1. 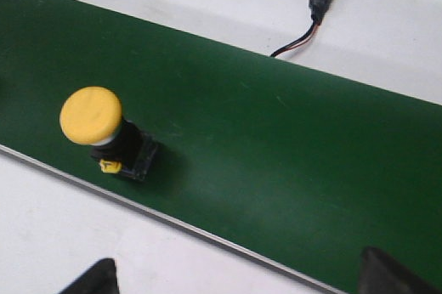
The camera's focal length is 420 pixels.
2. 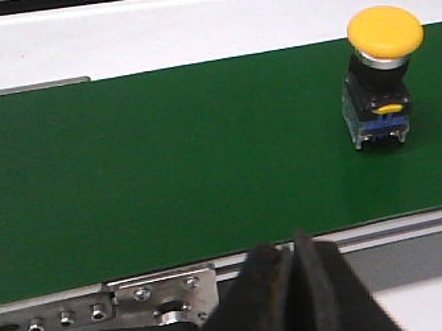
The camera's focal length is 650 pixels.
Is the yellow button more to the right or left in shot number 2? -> Right.
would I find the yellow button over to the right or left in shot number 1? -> Left.
